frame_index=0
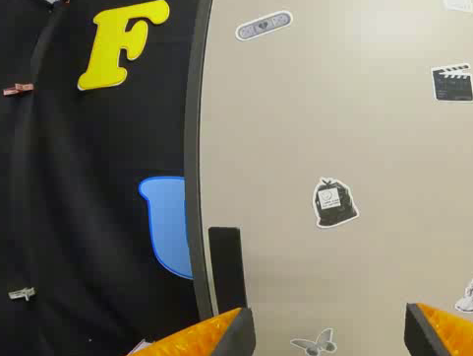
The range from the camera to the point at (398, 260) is 10 inches.
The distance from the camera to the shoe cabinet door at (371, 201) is 10 inches.
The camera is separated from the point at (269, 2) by 11 inches.
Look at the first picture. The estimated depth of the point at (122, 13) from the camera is 31 inches.
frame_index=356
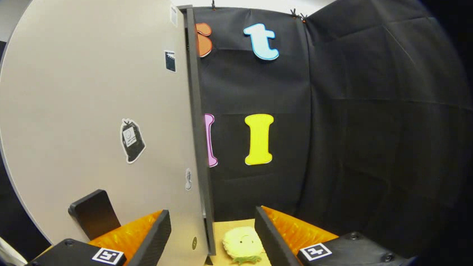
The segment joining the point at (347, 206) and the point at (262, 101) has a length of 30 inches.
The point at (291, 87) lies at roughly 37 inches from the camera.
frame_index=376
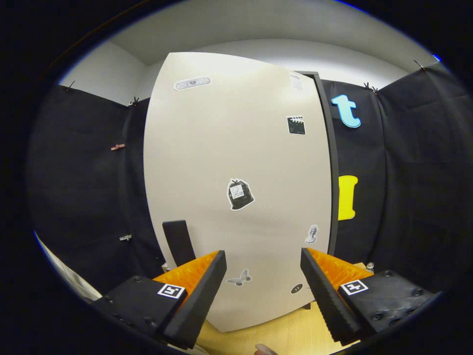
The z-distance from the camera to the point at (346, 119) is 29 inches.
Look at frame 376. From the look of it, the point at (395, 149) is 23 inches from the camera.
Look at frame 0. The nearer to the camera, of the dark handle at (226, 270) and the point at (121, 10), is the dark handle at (226, 270).
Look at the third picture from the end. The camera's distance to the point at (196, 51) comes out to 12 inches.
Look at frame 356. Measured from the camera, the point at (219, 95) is 35 inches away.
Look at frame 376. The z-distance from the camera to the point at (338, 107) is 29 inches.
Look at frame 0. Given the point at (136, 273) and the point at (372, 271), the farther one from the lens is the point at (136, 273).
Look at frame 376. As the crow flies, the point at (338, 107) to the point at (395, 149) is 18 inches.
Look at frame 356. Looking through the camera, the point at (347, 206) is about 28 inches away.
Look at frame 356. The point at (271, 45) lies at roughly 35 inches from the camera.
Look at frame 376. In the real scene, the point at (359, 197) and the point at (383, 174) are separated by 10 inches, point to point.
